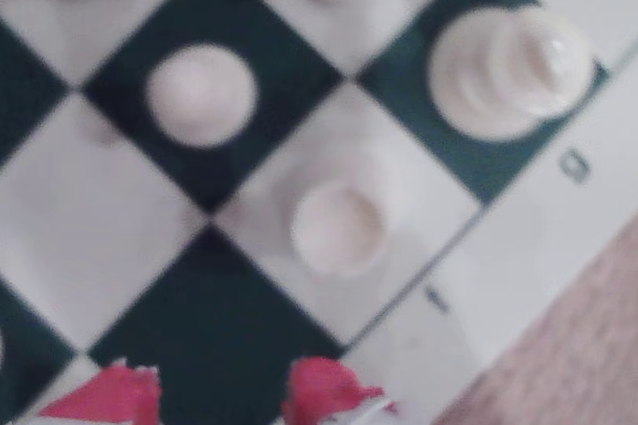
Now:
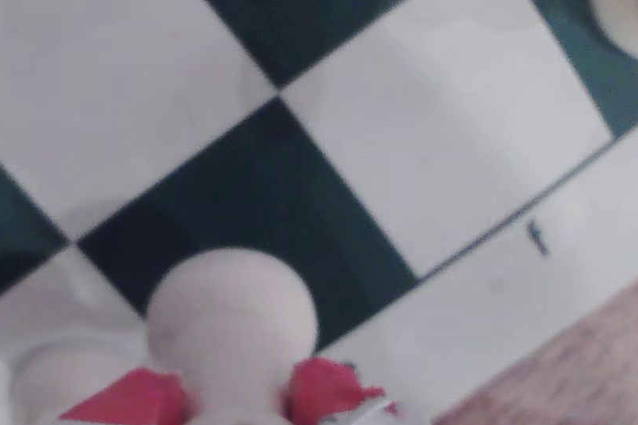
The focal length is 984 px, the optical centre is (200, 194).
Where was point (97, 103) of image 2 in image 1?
[89, 246]
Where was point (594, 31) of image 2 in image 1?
[445, 126]
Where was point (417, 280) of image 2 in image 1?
[343, 348]
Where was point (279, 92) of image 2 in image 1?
[211, 219]
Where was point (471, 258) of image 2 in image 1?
[388, 324]
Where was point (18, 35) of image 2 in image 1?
[29, 205]
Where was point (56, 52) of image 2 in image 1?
[56, 214]
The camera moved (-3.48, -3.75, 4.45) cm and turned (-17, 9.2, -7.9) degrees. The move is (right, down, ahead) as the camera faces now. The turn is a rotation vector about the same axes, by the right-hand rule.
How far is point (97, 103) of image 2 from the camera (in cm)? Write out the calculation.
In image 1: (89, 246)
Lens distortion: small
Without the rotation = (89, 246) rotated by (17, -9.2, 7.9) degrees = (-68, -82)
Shift in y = -82 − 103 = -185 px
Pixels from centre = -82 − 194 = -276 px
Depth = (focal length × move down − pixels from centre × move ahead) ÷ shift = (984 × (-3.75) − (-276) × 4.45) ÷ (-185) = (-3690 − (-1228.2)) ÷ (-185) = -2461.8 ÷ (-185) = 13.3 cm
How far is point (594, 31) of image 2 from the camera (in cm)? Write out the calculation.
In image 1: (445, 126)
Lens distortion: too large to triangulate
Estimated depth ≈ 13.1 cm
